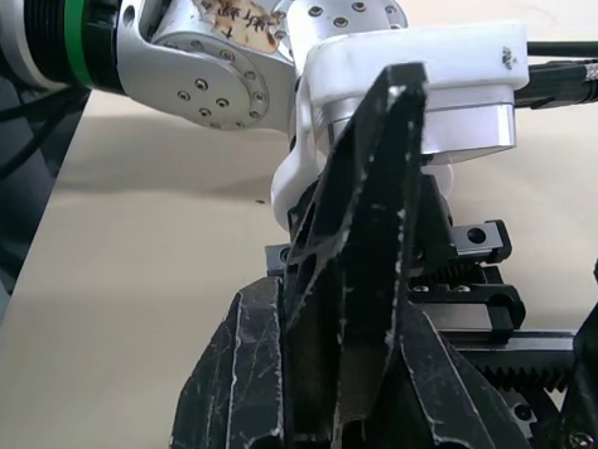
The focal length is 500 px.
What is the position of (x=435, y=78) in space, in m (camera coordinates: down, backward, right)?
(-0.028, -0.096, 0.026)

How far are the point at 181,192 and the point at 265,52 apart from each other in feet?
0.28

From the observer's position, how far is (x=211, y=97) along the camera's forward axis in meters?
0.21

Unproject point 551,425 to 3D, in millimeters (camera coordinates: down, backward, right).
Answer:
(38, -91, 47)

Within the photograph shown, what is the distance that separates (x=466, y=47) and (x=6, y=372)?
183 mm

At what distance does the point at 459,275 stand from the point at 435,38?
0.07 m

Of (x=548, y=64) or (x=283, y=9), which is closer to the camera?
(x=548, y=64)

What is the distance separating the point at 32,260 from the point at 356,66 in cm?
18.0

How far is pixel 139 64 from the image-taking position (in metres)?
0.20

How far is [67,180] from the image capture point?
253 mm

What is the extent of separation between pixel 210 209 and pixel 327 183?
0.17 metres

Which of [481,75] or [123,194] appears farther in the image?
[123,194]

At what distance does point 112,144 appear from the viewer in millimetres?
272

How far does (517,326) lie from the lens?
0.355 feet

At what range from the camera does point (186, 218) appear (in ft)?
0.75

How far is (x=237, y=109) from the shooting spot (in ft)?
0.68

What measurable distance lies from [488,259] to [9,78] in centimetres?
21.7

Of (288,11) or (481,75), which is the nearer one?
(481,75)

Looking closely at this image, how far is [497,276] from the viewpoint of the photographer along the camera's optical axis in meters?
0.14

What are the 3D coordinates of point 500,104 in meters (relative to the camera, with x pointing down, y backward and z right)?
(-0.023, -0.098, 0.039)

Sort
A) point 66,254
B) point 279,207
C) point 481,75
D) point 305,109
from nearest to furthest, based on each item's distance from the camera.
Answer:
point 481,75, point 305,109, point 279,207, point 66,254

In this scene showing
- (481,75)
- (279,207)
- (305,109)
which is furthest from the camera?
(279,207)

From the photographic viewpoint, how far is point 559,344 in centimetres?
10.0
